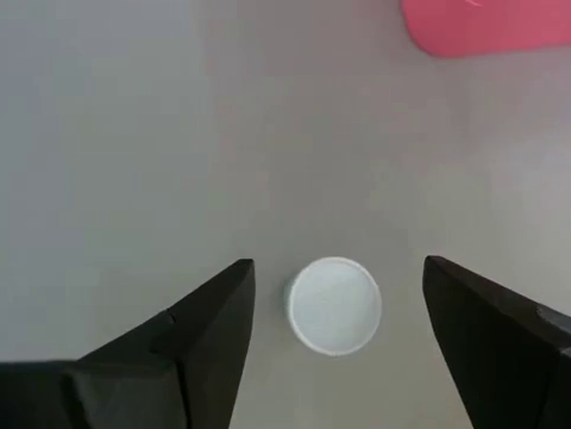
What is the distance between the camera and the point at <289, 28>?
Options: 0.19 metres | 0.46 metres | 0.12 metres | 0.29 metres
0.19 metres
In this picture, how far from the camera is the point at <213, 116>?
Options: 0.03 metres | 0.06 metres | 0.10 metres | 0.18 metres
0.18 metres
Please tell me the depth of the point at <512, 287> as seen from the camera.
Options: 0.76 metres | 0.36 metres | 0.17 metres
0.17 metres
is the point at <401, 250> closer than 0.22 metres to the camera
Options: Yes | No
Yes
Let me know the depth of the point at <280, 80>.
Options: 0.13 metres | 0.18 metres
0.18 metres
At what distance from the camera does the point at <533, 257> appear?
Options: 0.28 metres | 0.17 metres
0.17 metres
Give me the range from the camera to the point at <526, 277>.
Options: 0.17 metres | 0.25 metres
0.17 metres
